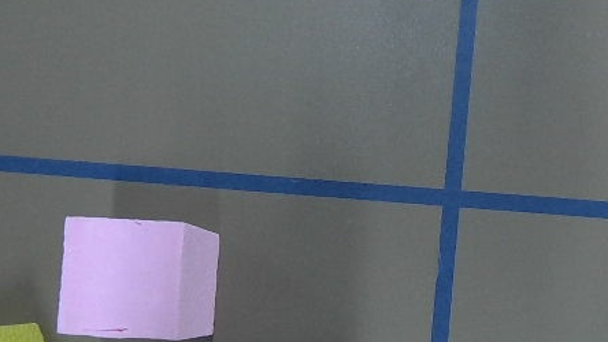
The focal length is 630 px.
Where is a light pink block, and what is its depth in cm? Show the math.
Pixel: (140, 277)
Edge pixels: (62, 274), (215, 285)
Span in the image = √((215 − 62)² + (285 − 274)²) = 153 px
Physical span ≈ 8.1 cm
Depth = focal length × physical span / span in the image = 630 × 8.1 / 153 = 33.4 cm
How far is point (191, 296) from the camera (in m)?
0.333
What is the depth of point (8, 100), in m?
0.391
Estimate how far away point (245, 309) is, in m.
0.377
